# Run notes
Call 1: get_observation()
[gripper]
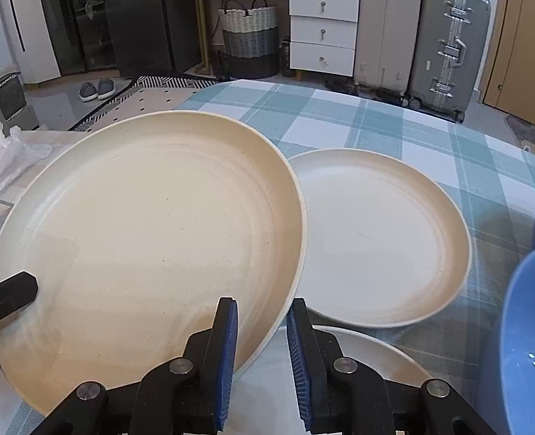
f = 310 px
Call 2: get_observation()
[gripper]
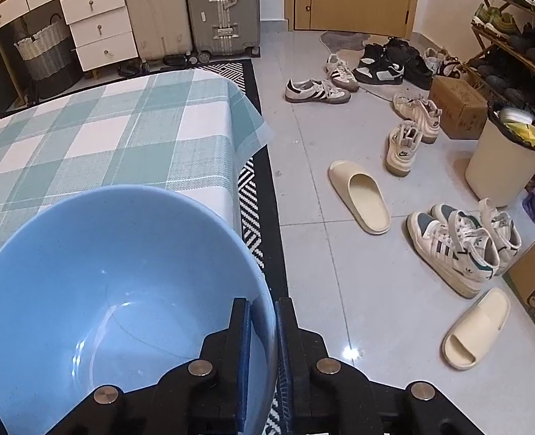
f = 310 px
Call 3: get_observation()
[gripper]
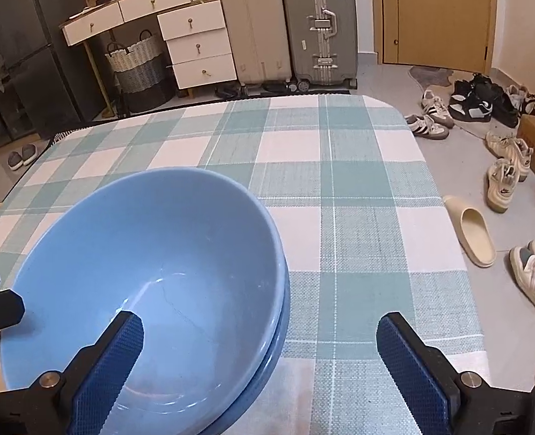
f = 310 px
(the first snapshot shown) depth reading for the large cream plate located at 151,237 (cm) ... 17.9
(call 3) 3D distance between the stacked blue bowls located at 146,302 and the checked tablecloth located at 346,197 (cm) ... 22.8
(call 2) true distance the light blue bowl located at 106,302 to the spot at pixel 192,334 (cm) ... 6.8
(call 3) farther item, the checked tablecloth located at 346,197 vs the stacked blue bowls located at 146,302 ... checked tablecloth
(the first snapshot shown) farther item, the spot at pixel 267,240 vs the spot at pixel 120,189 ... spot at pixel 120,189
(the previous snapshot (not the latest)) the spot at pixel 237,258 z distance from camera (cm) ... 15.1
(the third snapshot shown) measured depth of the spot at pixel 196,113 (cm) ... 54.0
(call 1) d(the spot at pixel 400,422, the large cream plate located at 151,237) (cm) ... 16.3
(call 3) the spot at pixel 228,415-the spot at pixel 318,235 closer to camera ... spot at pixel 228,415
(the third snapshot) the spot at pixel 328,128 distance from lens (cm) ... 43.8
